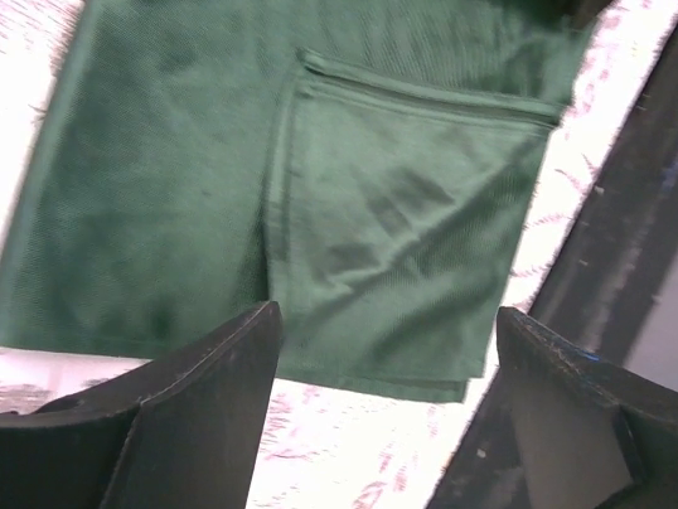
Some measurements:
[INFO] the cloth at pixel (306, 131) side-to-side offset (centimetres): 3.6 to the left
[INFO] end effector to the cloth at pixel (306, 131) axial (centimetres): 10.0
